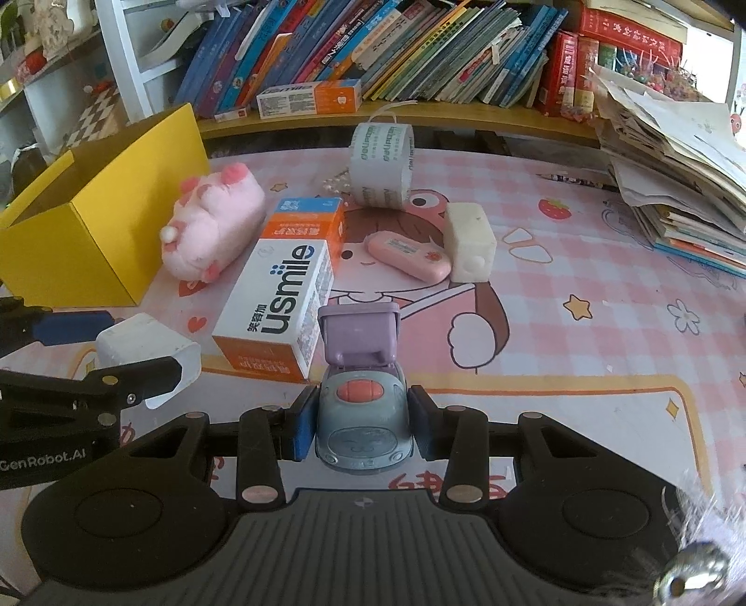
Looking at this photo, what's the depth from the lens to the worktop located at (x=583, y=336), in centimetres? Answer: 21.8 centimetres
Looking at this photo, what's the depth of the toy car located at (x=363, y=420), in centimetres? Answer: 11.5 centimetres
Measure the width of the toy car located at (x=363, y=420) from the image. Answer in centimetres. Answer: 3.2 centimetres
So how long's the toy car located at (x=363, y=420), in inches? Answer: 2.6 inches
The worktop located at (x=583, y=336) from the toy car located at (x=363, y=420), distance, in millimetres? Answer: 193 millimetres
